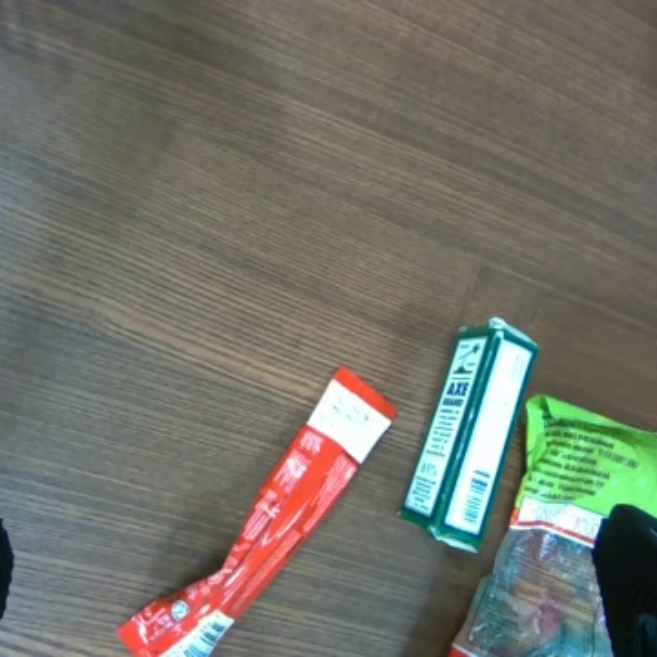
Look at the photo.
Q: Moving the narrow green box at (448, 502) the greatest distance sideways to touch a side border, which border, left or right, would it touch?
a. right b. left
A: b. left
Q: If the robot grabbed at the view's centre and missed the narrow green box at (448, 502), which way should the next attempt move, left or right?
a. left b. right
A: b. right
